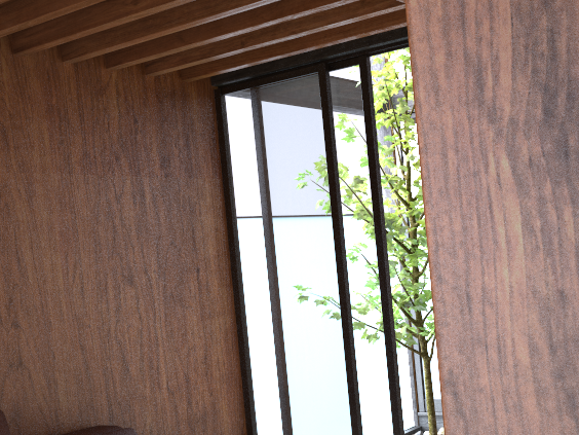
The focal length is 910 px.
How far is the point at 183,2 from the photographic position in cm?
365

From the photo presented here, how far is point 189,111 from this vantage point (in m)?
5.12

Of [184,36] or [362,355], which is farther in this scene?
[362,355]

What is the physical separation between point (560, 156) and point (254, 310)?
496 centimetres

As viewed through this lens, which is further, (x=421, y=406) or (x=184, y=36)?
(x=421, y=406)

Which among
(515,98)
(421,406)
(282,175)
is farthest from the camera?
(421,406)

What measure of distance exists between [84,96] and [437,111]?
14.3 feet

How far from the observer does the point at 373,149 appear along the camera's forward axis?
15.6 feet

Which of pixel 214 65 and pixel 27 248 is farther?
pixel 214 65

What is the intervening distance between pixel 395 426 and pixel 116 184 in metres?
1.90

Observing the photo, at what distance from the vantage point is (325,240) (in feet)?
16.1

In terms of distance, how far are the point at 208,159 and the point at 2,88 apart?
1.39 metres

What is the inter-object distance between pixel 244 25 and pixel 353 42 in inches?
32.0

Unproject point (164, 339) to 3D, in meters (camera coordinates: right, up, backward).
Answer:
(-0.66, -0.64, -4.76)

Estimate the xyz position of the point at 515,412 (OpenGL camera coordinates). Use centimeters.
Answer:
(7, -6, -29)

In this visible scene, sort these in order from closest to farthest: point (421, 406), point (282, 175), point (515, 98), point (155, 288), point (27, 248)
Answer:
point (515, 98)
point (27, 248)
point (155, 288)
point (282, 175)
point (421, 406)

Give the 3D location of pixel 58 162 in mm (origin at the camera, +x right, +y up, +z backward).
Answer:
(-1089, 253, -4323)

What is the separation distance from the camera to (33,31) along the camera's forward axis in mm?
4109

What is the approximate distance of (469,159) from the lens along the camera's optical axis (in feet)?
0.96

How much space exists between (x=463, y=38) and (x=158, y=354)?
4545 millimetres

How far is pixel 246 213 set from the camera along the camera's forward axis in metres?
5.21

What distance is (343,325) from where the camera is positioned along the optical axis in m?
4.82

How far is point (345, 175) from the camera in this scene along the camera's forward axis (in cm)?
488
